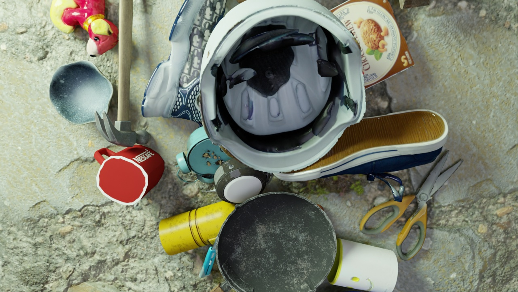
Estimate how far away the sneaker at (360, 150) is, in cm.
65.1
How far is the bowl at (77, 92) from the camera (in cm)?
65.3
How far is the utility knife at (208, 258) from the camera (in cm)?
68.2
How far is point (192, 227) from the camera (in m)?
0.65
